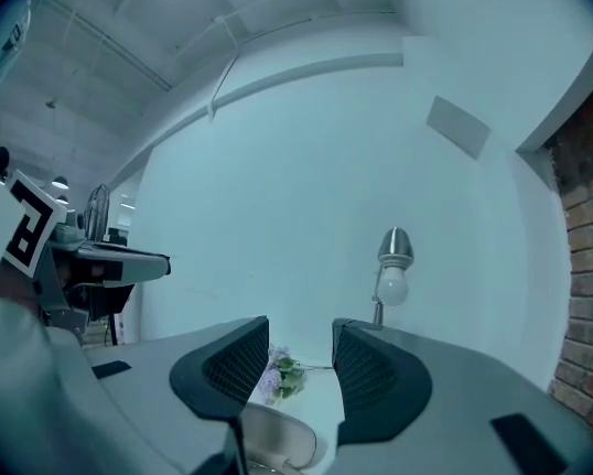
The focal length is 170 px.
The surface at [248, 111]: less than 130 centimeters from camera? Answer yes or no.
Yes.
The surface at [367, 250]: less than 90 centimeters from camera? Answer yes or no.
Yes.
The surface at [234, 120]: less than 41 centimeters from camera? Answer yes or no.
No.
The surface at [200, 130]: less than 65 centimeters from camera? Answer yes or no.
No.
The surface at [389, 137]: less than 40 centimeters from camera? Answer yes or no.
No.
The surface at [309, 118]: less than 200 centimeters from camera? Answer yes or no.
Yes.
